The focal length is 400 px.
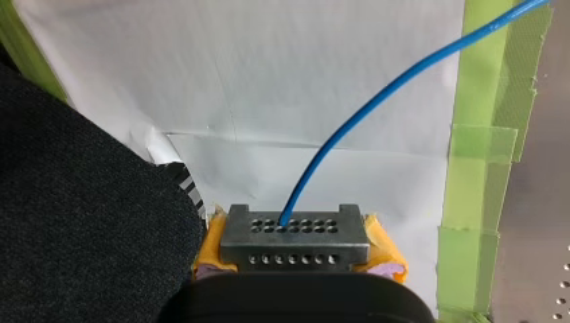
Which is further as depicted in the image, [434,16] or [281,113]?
[281,113]

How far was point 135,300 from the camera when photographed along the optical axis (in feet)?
1.280

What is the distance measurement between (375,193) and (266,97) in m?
0.119

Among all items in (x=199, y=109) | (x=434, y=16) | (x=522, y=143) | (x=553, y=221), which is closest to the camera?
(x=434, y=16)

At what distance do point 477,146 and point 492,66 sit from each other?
0.055 m

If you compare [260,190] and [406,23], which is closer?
[406,23]

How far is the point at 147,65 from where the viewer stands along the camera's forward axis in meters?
0.365

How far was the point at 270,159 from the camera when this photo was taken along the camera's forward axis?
1.217 feet

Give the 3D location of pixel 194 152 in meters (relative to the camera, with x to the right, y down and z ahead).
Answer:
(-0.096, -0.021, 0.420)

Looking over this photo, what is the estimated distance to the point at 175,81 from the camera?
0.366m

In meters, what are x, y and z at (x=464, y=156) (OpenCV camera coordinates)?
(0.121, -0.011, 0.277)

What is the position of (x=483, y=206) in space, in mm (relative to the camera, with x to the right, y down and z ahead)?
(143, 25, 296)

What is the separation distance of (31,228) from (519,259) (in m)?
0.403

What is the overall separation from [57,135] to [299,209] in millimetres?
251

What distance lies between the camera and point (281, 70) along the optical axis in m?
0.309

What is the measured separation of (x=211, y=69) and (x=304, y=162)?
0.111m

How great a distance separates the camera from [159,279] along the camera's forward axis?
41.1 cm

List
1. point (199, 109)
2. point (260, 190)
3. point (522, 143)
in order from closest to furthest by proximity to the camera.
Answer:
point (522, 143), point (199, 109), point (260, 190)

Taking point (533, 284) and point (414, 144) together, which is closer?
point (414, 144)

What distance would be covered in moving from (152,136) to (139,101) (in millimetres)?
41

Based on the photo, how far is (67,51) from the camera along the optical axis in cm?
37.8

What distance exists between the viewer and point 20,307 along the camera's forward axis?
0.323 m

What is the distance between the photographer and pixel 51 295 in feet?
1.121
